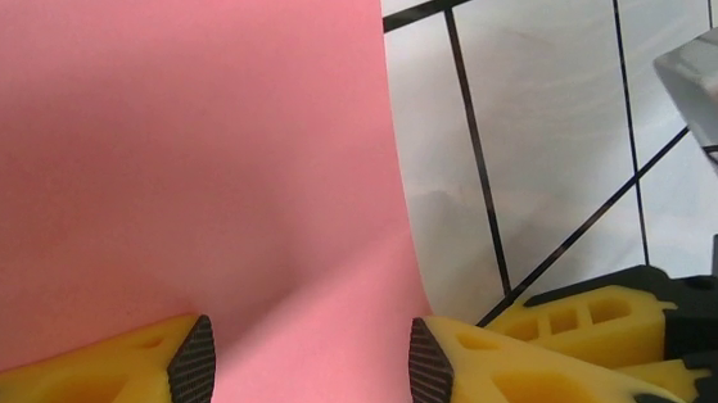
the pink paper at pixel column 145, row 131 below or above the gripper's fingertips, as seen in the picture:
above
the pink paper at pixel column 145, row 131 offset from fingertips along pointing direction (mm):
13
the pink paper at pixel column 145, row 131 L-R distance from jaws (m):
left: 0.029
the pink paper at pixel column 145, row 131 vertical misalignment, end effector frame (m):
up: 0.036
